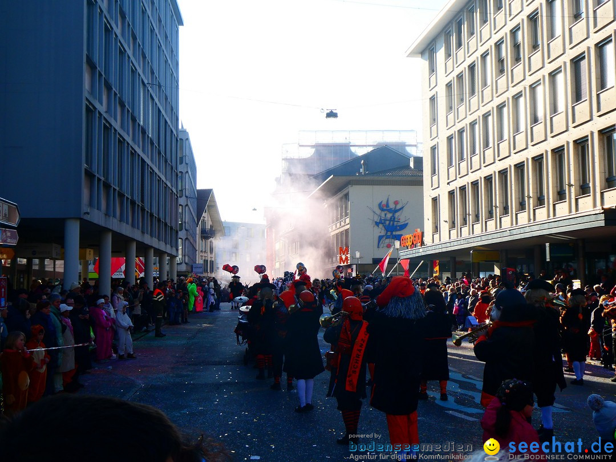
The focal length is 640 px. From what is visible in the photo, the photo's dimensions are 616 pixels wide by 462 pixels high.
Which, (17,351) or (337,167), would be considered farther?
(337,167)

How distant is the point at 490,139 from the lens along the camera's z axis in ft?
100

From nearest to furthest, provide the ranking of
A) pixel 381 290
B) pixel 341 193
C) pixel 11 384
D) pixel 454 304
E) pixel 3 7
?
pixel 11 384 < pixel 381 290 < pixel 3 7 < pixel 454 304 < pixel 341 193

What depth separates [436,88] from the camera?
123 feet

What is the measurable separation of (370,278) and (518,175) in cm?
805

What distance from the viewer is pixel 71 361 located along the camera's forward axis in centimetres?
1034

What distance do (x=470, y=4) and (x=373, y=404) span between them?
101 feet

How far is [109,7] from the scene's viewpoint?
20812 millimetres

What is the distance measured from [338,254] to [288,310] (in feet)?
174

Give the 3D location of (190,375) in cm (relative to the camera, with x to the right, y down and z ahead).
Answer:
(-223, 273, 1208)

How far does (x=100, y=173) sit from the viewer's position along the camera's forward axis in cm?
1903

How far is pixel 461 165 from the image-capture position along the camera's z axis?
111 feet

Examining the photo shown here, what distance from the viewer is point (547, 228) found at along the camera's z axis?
71.2 feet

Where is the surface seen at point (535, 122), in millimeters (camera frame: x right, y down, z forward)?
(9250, -4411, 25859)

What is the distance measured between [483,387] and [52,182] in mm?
13939

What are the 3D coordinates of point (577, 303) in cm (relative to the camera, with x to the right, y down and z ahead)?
(501, 135, 1184)

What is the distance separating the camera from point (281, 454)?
6.49 meters

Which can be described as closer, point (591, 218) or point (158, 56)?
point (591, 218)

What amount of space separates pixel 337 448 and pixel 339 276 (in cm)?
2351

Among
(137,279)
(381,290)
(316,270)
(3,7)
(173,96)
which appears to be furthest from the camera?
(316,270)

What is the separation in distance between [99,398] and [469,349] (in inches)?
660

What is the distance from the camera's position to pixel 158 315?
2036 centimetres

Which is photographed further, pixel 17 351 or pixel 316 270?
pixel 316 270
